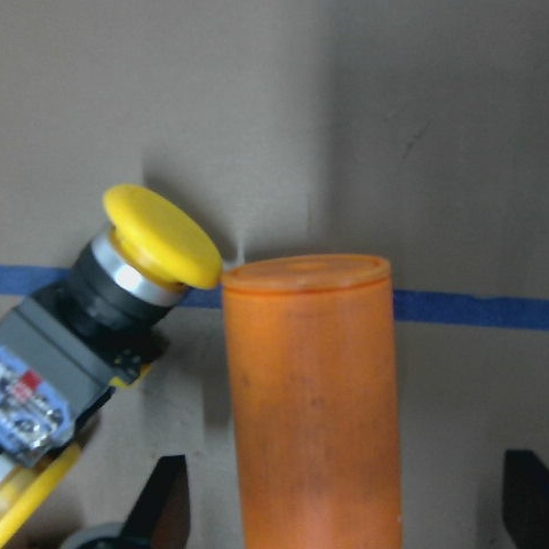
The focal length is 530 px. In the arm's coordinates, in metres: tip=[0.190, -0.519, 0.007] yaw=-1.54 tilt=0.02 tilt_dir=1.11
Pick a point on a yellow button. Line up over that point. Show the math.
Yellow button: at (156, 235)
Spot straight below the gripper: (341, 466)
Error right in the picture ≈ -0.048 m
Error up in the picture ≈ 0.072 m
Picture right, in the arm's axes = (cos(yaw), sin(yaw)) = (cos(-1.54), sin(-1.54)) = (0.031, -1.000)
Picture up, in the arm's axes = (-sin(yaw), cos(yaw)) = (1.000, 0.031)
Move = error right · picture right + error up · picture up = -0.048 · (0.031, -1.000) + 0.072 · (1.000, 0.031) = (0.071, 0.050) m
Goal = tip + move = (0.190, -0.519) + (0.071, 0.050) = (0.261, -0.469) m
Length of the move = √(0.071² + 0.050²) = 0.087 m
Already lined up (within 0.02 m)? 0.087 ≥ 0.02, so no
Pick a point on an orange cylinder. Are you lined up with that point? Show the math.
Orange cylinder: at (309, 319)
Spot straight below the gripper: (341, 466)
Error right in the picture ≈ -0.008 m
Error up in the picture ≈ 0.051 m
Picture right, in the arm's axes = (cos(yaw), sin(yaw)) = (cos(-1.54), sin(-1.54)) = (0.031, -1.000)
Picture up, in the arm's axes = (-sin(yaw), cos(yaw)) = (1.000, 0.031)
Move = error right · picture right + error up · picture up = -0.008 · (0.031, -1.000) + 0.051 · (1.000, 0.031) = (0.051, 0.010) m
Goal = tip + move = (0.190, -0.519) + (0.051, 0.010) = (0.241, -0.509) m
Length of the move = √(0.051² + 0.010²) = 0.052 m
Lined up (within 0.02 m)? 0.052 ≥ 0.02, so no
